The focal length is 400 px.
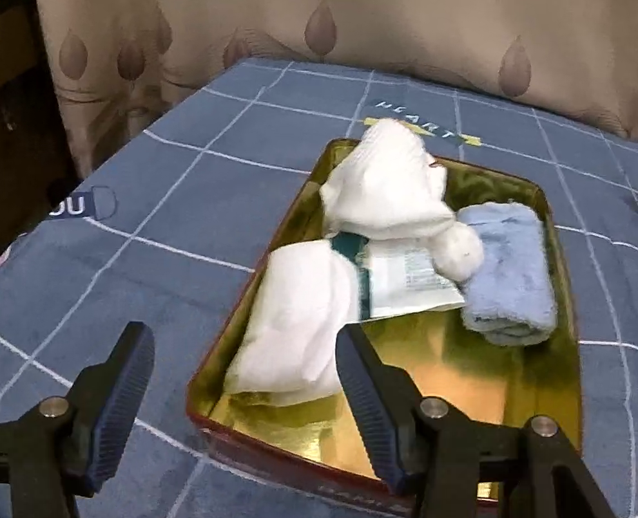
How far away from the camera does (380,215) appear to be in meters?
0.215

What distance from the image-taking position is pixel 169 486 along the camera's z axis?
15.8cm

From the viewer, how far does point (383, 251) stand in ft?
0.743

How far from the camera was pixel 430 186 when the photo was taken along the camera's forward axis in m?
0.245

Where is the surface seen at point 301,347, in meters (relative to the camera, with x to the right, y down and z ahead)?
(-0.007, 0.038, 0.166)

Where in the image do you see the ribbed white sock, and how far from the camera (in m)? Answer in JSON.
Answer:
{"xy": [386, 191], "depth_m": 0.221}

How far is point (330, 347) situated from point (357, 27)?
480 millimetres

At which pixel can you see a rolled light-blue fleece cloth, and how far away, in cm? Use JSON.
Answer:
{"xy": [508, 281], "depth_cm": 22.0}

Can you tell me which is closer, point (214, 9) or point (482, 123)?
point (482, 123)

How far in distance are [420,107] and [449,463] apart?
0.472 metres

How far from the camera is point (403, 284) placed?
0.216 m

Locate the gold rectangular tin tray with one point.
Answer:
(566,397)

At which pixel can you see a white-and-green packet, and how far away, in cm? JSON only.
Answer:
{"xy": [405, 281], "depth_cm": 21.6}

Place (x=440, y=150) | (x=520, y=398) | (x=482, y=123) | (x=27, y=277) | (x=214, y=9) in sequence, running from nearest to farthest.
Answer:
(x=520, y=398) → (x=27, y=277) → (x=440, y=150) → (x=482, y=123) → (x=214, y=9)

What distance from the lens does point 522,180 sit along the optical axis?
0.275 meters

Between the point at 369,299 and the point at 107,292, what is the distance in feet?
0.555

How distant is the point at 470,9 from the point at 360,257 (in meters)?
0.422

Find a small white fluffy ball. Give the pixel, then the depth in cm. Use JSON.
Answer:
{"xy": [460, 252], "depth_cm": 22.6}

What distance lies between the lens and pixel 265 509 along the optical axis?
0.156 meters

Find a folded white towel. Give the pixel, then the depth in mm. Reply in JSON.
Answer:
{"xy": [296, 326], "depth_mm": 179}

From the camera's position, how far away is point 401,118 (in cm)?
44.1

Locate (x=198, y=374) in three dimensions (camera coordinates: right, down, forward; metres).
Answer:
(-0.048, 0.049, 0.154)

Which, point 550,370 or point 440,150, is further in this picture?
point 440,150
